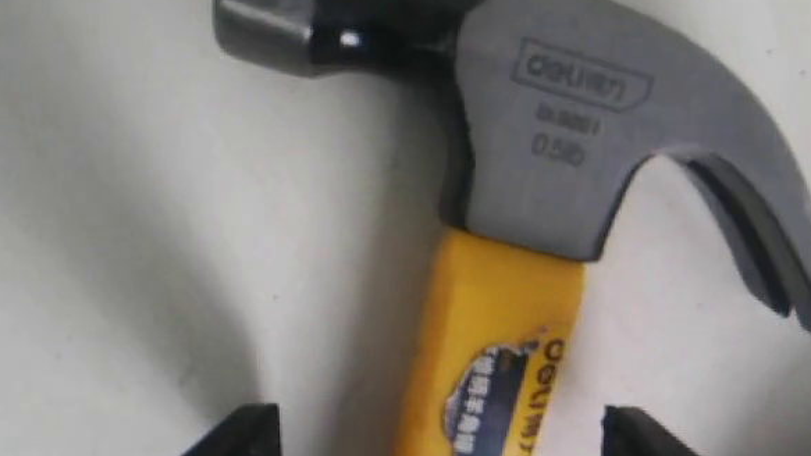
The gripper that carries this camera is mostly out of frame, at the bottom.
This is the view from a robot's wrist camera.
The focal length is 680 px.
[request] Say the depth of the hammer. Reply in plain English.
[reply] In this image, the depth of the hammer is roughly 9.6 centimetres.
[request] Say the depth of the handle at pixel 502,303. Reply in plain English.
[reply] In this image, the depth of the handle at pixel 502,303 is roughly 10.6 centimetres.
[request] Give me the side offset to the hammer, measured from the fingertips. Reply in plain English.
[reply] The arm's lateral step to align the jaws with the hammer is 1.6 centimetres right.
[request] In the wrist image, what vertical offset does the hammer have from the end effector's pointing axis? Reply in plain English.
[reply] According to the wrist camera, the hammer sits relative to the claw's center line at 6.2 centimetres up.
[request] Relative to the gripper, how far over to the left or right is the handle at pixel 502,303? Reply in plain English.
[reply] For the fingers to line up with the handle at pixel 502,303, the hand should shift 0.8 centimetres right.
